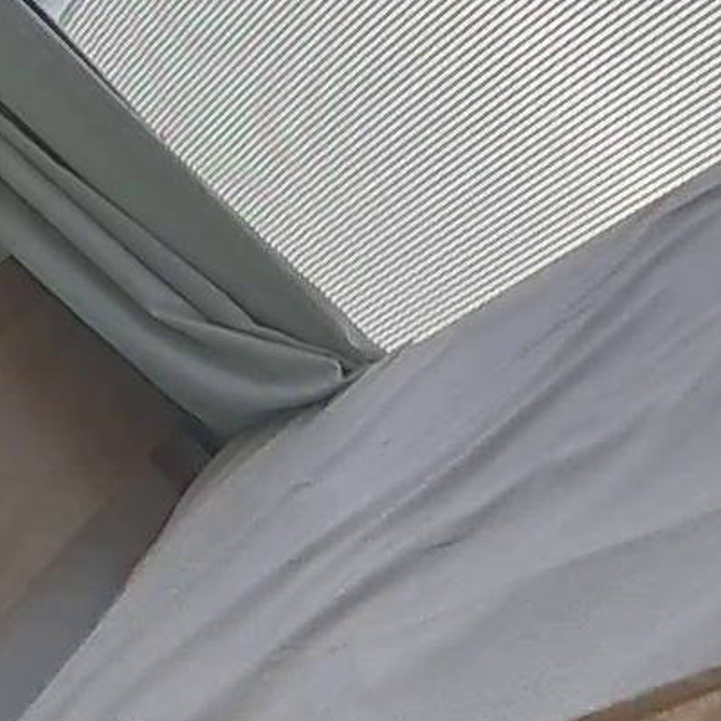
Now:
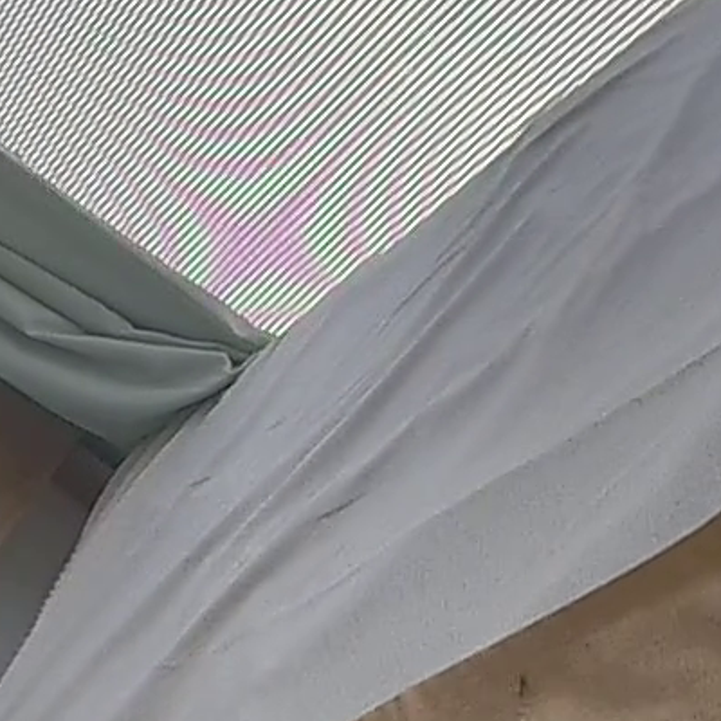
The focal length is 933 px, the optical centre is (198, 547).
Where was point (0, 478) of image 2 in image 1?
[103, 447]
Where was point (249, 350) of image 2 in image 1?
[362, 362]
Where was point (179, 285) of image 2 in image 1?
[299, 286]
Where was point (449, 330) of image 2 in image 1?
[569, 386]
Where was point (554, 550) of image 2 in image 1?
[652, 625]
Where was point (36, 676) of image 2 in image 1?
[123, 643]
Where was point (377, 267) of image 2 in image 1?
[498, 300]
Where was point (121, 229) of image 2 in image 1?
[252, 222]
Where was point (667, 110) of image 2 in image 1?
out of view
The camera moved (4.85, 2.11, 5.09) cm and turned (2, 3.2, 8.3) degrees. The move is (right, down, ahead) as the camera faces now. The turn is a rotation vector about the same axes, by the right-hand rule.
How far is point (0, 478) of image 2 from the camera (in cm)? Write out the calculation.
In image 1: (103, 447)
Lens distortion: small
Corrected for the turn = (103, 447) rotated by (-2, -3.2, -8.3) degrees = (39, 498)
Disparity in x = 39 - 0 = 39 px
Pixels from centre = 39 - 198 = -159 px
Depth = (focal length * move right - pixels from centre * move ahead) / disparity = (933 * 4.85 - (-159) * 5.09) / 39 = (4525.05 - (-809.31)) / 39 = 5334.36 / 39 = 136.8 cm
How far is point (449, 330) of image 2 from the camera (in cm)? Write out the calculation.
In image 1: (569, 386)
Lens distortion: too large to triangulate
Depth by eye: about 69.6 cm
